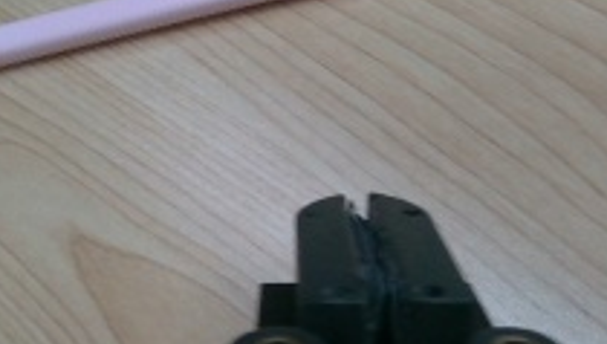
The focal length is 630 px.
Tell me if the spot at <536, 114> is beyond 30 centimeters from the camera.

nope

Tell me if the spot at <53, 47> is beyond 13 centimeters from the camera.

yep

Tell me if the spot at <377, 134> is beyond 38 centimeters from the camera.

nope

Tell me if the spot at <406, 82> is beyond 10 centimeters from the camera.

yep

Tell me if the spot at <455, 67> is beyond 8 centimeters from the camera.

yep

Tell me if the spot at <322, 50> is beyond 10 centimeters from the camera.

yep

